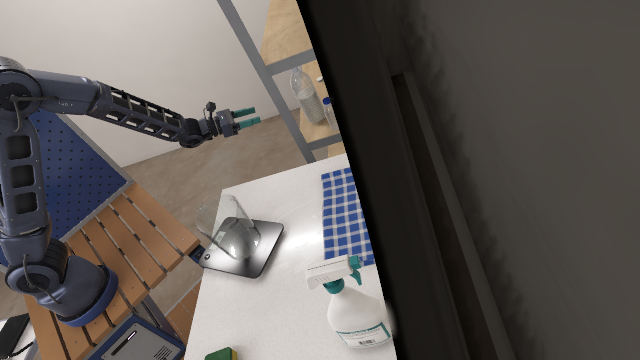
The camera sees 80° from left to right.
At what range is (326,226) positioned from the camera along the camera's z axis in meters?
0.994

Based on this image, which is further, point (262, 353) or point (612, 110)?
point (262, 353)

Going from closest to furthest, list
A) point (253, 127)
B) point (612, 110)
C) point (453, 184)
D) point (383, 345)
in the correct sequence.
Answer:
point (612, 110) → point (383, 345) → point (453, 184) → point (253, 127)

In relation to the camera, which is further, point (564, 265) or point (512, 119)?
point (512, 119)

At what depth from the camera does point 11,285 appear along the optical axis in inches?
41.67

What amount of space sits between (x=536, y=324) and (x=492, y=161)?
380 mm

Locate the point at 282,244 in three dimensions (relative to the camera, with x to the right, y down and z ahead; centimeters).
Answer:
(-10.0, 17.1, 101.8)

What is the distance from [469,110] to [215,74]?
243.3cm

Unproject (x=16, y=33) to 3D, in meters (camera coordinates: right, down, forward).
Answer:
(-2.149, -1.037, 2.714)

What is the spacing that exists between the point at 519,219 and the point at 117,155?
11.823 ft

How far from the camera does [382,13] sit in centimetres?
265.6

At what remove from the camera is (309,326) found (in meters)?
0.832

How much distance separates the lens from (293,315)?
86.4 centimetres

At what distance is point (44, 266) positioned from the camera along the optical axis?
1067 millimetres

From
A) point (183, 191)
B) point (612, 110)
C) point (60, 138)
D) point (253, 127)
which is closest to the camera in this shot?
point (612, 110)

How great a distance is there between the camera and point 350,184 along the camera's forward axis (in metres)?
1.069

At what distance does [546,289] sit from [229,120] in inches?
39.24

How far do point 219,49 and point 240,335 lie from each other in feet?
7.914

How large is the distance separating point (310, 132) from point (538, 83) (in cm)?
110.5

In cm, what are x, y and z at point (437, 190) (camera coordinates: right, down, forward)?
(64.3, 5.7, 209.8)

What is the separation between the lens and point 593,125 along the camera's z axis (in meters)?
0.341

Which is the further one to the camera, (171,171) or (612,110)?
(171,171)

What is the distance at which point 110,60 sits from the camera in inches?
112.97
